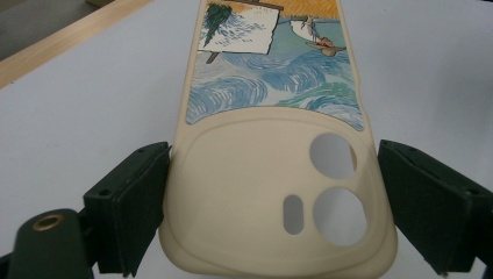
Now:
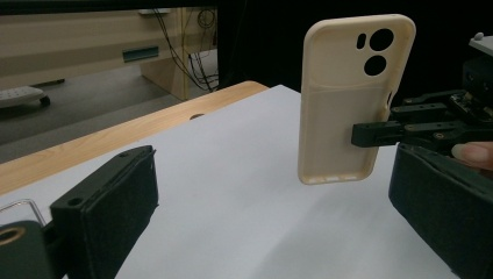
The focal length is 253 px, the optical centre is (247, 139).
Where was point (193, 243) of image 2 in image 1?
hidden
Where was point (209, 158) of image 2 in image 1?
[128, 85]
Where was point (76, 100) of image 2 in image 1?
[16, 51]
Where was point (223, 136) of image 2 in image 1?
[150, 46]
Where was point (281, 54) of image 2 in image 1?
out of view
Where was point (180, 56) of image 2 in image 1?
out of view
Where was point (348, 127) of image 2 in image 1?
out of view
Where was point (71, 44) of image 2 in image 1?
out of view
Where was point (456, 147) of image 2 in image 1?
out of view
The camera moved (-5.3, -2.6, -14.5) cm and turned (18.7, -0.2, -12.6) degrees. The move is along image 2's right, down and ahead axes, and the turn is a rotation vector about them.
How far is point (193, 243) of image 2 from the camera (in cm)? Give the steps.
Match in image 1: hidden, so can't triangulate
Estimated depth ≈ 28.7 cm
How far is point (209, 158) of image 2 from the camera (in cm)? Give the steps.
Match in image 1: (128, 85)
Lens distortion: small
Corrected for the turn = (128, 85) rotated by (-18.7, 0.2, 12.6) degrees = (138, 144)
Disparity in x = 138 - 209 = -71 px
Pixels from centre = 138 - 247 = -109 px
Depth = (focal length · move right - pixels from centre · move ahead) / disparity = (253 · (-5.3) - (-109) · (-14.5)) / (-71) = (-1340.9 - 1580.5) / (-71) = -2921.4 / (-71) = 41.1 cm
